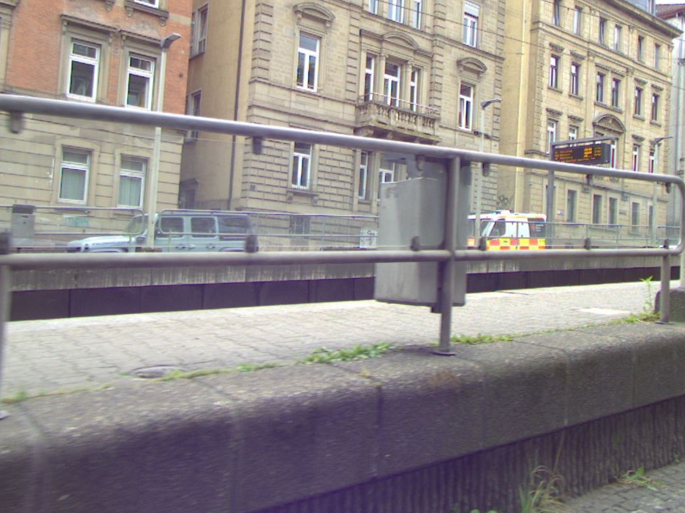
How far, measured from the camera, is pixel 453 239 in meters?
3.00

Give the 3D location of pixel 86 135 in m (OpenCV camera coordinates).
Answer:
(-8.32, -3.75, 19.53)

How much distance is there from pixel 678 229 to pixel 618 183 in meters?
38.4

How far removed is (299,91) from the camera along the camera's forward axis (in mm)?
24808

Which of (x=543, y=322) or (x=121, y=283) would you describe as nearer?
(x=543, y=322)

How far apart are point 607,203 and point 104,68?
31042 millimetres

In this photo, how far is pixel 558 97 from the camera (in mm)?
35813

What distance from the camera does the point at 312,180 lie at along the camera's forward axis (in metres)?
25.3

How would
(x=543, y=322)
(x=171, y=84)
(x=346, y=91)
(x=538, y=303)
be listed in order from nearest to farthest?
1. (x=543, y=322)
2. (x=538, y=303)
3. (x=171, y=84)
4. (x=346, y=91)

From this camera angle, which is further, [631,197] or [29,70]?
[631,197]

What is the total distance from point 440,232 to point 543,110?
34.6 m

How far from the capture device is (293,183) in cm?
2448

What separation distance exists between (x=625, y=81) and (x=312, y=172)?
2484 cm

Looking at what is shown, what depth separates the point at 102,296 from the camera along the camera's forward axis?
33.7 feet

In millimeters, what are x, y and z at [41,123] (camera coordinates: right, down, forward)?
(-9384, -3965, 18649)

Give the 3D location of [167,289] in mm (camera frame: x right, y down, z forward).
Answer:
(-3130, 556, 11013)

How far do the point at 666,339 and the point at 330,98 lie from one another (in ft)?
76.1

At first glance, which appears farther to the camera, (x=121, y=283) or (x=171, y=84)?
(x=171, y=84)

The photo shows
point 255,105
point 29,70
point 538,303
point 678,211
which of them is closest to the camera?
point 678,211

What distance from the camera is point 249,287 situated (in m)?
12.1

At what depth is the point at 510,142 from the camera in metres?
35.1

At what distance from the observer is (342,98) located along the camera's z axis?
26.2 m

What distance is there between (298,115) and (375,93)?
4324 millimetres
